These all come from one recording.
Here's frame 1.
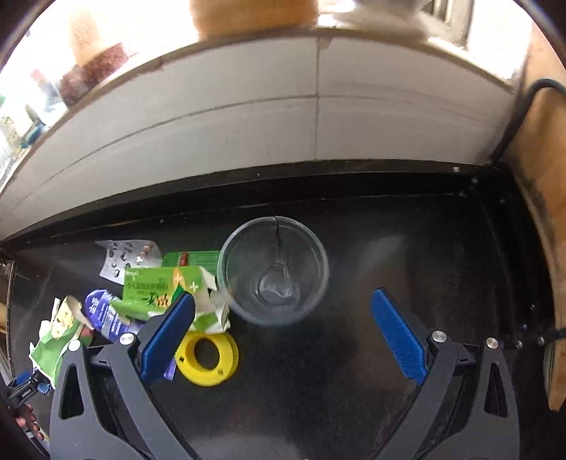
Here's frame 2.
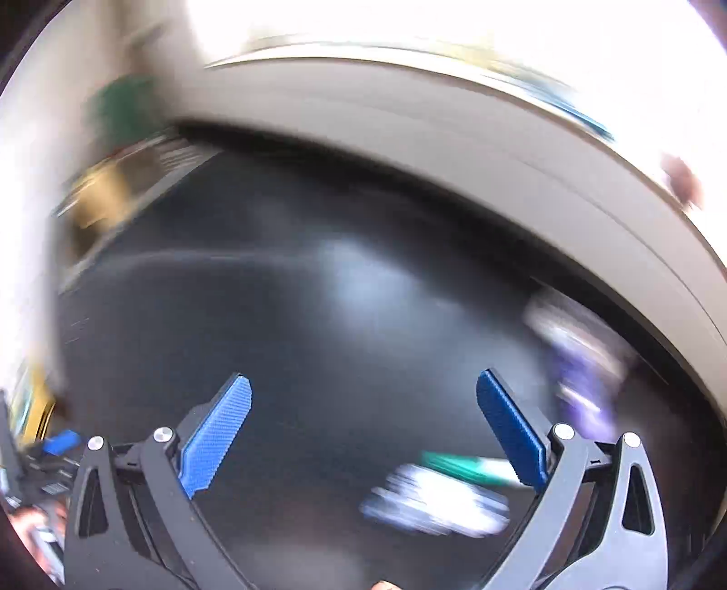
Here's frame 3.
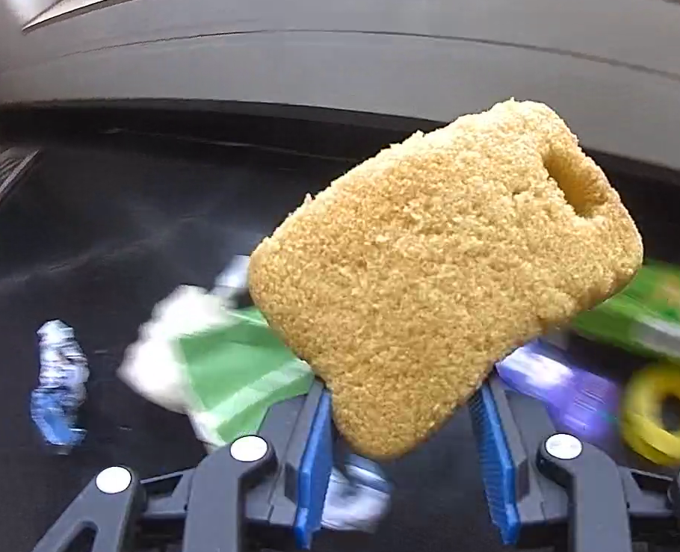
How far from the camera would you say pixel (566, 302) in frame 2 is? roughly 274 mm
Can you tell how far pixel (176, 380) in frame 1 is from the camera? roughly 169 mm
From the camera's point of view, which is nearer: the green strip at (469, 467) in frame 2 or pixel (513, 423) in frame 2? pixel (513, 423) in frame 2
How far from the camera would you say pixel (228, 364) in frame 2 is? roughly 231 mm
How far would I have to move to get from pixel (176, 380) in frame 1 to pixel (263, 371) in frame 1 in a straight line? roughly 98 mm
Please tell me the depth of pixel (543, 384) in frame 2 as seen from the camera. roughly 230 mm
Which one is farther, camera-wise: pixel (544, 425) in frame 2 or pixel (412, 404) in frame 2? pixel (412, 404) in frame 2
